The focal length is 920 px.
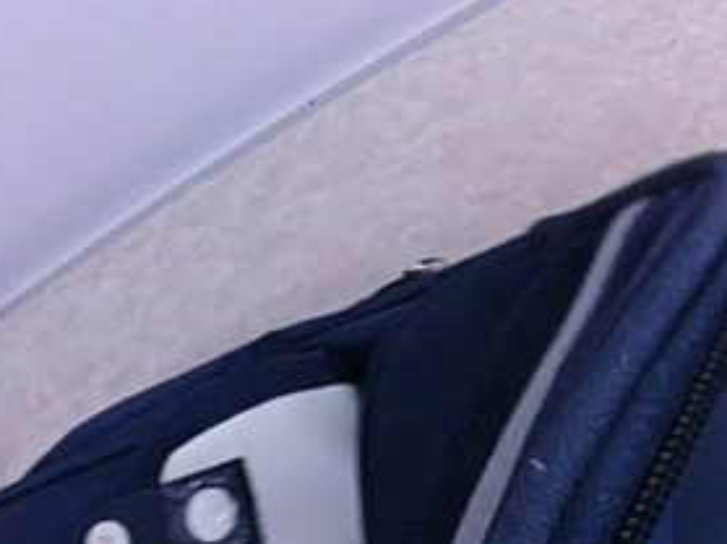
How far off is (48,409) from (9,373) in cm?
5.5

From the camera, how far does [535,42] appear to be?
632mm

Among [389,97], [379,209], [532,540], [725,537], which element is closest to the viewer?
[532,540]

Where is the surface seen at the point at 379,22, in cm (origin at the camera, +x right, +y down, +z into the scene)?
(1.1, -18.8, 67.5)

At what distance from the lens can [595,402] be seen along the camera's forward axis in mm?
98

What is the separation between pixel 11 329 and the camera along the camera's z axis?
600 millimetres

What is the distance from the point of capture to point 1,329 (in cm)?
60.4

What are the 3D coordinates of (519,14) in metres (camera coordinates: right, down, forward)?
(0.114, -0.192, 0.658)

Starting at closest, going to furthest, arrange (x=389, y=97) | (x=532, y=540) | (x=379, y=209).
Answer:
(x=532, y=540) → (x=379, y=209) → (x=389, y=97)

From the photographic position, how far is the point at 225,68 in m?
0.634

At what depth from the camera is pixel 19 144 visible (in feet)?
1.911

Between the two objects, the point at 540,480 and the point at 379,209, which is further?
the point at 379,209

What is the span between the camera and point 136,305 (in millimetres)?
575

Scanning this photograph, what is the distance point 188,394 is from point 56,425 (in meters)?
0.330

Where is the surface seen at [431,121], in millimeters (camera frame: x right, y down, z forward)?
(44, -100, 606)

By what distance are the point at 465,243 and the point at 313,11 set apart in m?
0.228

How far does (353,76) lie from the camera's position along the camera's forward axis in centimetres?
67.5

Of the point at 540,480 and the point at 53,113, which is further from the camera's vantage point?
the point at 53,113

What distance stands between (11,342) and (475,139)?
0.336 meters

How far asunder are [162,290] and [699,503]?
0.449 metres

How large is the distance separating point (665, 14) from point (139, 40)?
363mm

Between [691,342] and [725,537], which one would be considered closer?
[691,342]

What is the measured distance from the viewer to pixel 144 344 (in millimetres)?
551
